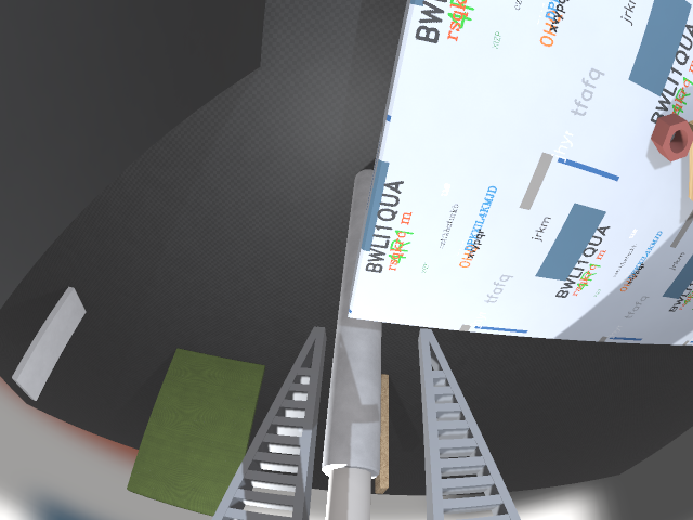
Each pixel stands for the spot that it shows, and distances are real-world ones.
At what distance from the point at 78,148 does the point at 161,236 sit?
118.7 centimetres

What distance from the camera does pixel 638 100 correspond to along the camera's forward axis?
15.2cm

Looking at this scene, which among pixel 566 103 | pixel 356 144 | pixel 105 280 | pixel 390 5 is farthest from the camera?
pixel 105 280

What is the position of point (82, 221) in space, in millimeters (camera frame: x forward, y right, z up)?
(1399, -1229, 176)

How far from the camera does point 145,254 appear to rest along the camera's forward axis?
149.5 cm

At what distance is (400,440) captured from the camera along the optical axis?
8.407 ft

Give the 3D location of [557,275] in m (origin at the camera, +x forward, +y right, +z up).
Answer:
(0.243, 0.157, -0.012)

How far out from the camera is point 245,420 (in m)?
1.70

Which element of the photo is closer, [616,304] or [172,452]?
[616,304]

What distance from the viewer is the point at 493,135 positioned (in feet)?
0.60

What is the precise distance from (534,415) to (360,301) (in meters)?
2.64

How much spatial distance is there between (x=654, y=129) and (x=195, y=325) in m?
1.95

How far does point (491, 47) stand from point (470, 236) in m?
0.12

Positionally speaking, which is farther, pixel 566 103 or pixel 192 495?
pixel 192 495

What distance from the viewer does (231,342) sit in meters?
1.86

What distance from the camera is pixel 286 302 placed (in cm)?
161.5

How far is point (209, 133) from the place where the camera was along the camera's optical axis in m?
1.12
